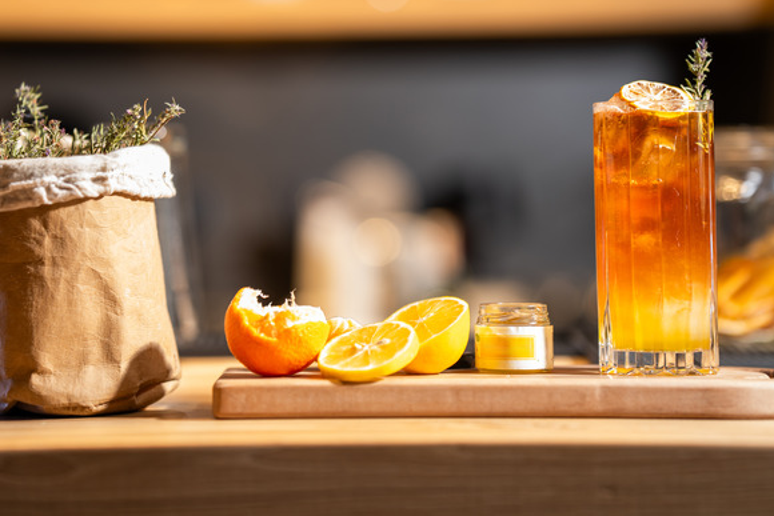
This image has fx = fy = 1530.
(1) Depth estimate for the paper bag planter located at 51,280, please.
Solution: roughly 33.7 inches
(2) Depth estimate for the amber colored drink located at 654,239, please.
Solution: roughly 34.8 inches
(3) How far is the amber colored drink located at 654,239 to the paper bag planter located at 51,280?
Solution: roughly 13.6 inches
